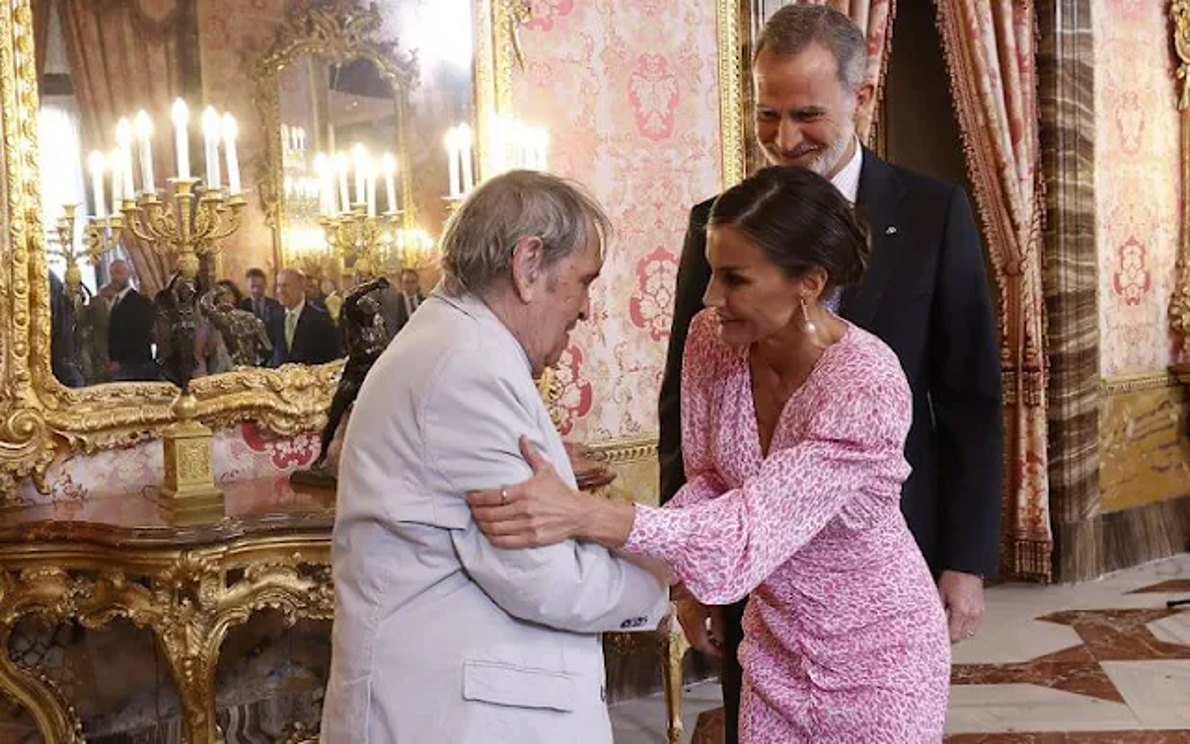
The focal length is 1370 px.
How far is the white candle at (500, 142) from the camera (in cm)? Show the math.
Endpoints: (499, 117), (499, 172)
Physical size ≈ 17.4 cm
Size in the image = 172 - 117 = 55 px
Distance from the camera = focal length × physical size / size in the image = 1370 × 17.4 / 55 = 433.4 cm
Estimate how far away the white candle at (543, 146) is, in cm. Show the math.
Endpoints: (542, 127), (541, 170)
Physical size ≈ 13.2 cm
Size in the image = √((542 - 541)² + (170 - 127)²) = 43 px
Distance from the camera = focal length × physical size / size in the image = 1370 × 13.2 / 43 = 420.6 cm
